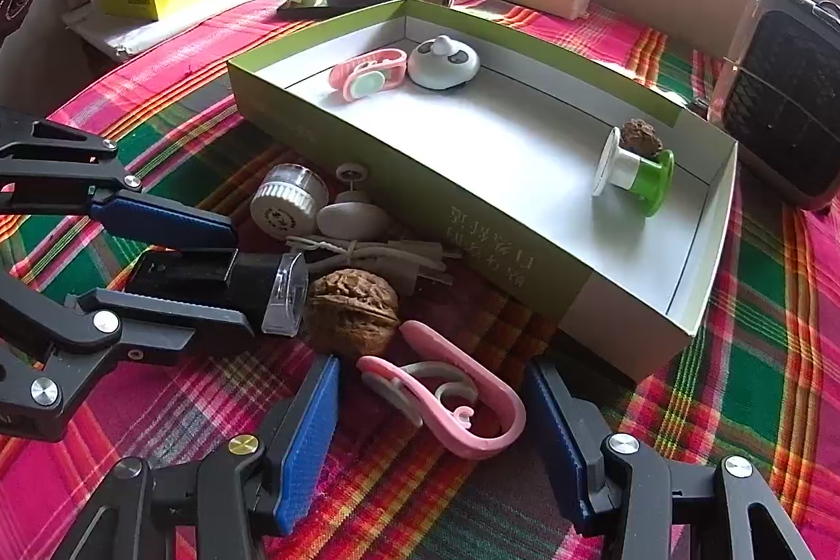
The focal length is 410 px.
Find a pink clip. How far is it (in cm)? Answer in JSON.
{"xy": [389, 61], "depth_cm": 21.6}
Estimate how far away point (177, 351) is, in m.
0.097
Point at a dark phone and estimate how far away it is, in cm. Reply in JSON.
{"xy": [311, 4], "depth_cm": 31.0}
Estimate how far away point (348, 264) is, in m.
0.140
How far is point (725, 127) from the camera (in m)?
0.212
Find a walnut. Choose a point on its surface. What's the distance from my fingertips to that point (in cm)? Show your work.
Where the fingertips would meet: pixel (432, 374), depth ≈ 12.9 cm
Walnut: pixel (351, 308), depth ≈ 11.6 cm
Ahead = object depth − fingertip depth = 11.6 − 12.9 = -1.3 cm
Right of the fingertips ≈ -2.3 cm
Down from the fingertips ≈ -2.3 cm
Straight-line distance = √(ahead² + right² + down²) = √((-1.3)² + (-2.3)² + (-2.3)²) = 3.5 cm
